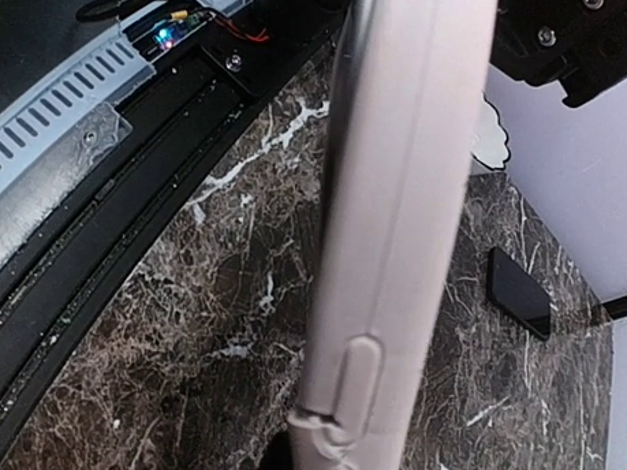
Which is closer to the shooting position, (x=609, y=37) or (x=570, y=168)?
(x=609, y=37)

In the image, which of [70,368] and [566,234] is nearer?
[70,368]

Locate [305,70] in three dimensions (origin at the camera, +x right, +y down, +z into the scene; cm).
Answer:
(-0.8, -15.5, 42.4)

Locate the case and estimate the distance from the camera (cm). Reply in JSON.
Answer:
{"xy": [407, 145], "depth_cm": 4.2}

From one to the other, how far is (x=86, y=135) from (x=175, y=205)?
7.4cm

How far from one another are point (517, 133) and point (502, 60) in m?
0.545

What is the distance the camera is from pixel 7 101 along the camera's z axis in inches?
9.47

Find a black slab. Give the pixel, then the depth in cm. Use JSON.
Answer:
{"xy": [519, 291], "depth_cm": 52.3}

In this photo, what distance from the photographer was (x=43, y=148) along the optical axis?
24.9cm

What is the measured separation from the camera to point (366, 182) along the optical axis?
44mm

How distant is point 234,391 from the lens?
0.281 m

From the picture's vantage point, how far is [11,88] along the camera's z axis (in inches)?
9.61

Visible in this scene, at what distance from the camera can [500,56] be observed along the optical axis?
136 millimetres

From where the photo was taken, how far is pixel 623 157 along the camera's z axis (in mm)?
577

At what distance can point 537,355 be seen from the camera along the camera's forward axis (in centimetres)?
51.9

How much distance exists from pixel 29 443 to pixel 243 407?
0.436 feet

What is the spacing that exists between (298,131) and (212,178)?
10.2cm

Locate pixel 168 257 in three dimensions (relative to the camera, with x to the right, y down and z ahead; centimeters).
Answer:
(-9.0, 1.4, 28.3)

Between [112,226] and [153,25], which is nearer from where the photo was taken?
[112,226]
